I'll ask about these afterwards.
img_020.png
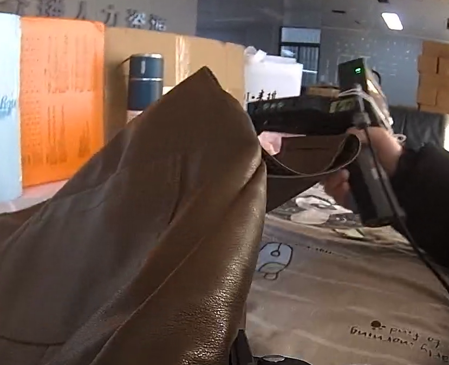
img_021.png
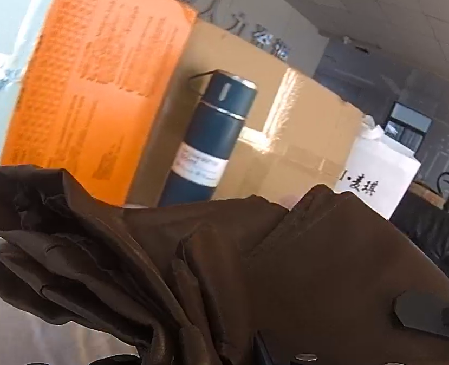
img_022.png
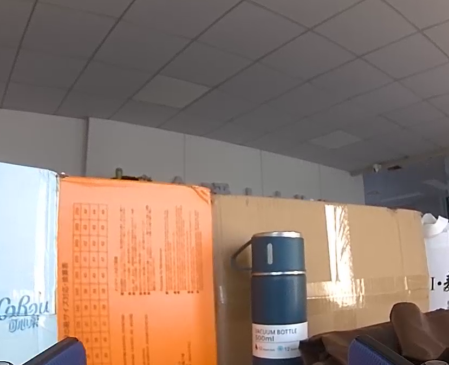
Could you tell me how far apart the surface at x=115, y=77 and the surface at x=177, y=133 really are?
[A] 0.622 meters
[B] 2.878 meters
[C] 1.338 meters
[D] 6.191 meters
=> [C] 1.338 meters
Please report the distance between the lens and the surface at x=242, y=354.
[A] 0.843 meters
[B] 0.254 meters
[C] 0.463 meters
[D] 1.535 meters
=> [C] 0.463 meters
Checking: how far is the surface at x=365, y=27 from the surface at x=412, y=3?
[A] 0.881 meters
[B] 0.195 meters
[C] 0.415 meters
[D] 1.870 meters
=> [C] 0.415 meters
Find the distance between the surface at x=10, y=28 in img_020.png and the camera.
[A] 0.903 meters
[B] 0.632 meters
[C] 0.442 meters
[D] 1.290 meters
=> [C] 0.442 meters
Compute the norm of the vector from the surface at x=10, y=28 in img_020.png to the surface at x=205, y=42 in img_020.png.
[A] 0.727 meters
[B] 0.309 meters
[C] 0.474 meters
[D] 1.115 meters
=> [C] 0.474 meters
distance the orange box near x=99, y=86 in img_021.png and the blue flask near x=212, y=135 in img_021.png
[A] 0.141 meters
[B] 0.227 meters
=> [A] 0.141 meters
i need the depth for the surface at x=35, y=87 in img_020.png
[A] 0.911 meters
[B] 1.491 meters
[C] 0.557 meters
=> [C] 0.557 meters
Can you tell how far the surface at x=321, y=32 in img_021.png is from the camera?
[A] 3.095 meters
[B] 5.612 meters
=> [B] 5.612 meters
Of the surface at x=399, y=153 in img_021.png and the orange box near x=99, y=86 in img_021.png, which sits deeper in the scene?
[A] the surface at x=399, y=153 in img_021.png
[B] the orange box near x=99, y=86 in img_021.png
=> [A] the surface at x=399, y=153 in img_021.png
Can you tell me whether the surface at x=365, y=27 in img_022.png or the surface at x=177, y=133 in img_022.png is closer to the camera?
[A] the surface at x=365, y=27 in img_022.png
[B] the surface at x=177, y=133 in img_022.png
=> [A] the surface at x=365, y=27 in img_022.png
